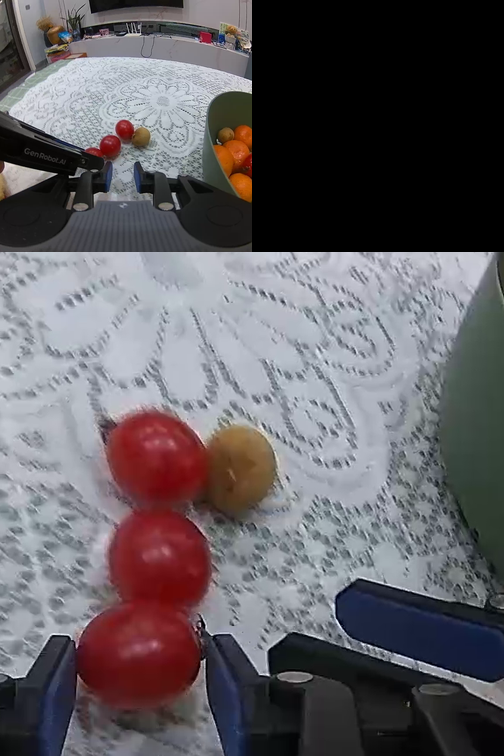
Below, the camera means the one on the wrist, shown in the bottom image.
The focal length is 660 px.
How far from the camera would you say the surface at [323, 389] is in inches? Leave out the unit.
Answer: 10.9
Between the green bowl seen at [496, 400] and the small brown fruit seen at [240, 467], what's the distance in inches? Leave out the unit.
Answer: 3.7
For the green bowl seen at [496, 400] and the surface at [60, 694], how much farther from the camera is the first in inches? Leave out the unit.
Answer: 3.9
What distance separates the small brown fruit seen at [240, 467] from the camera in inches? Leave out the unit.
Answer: 8.2
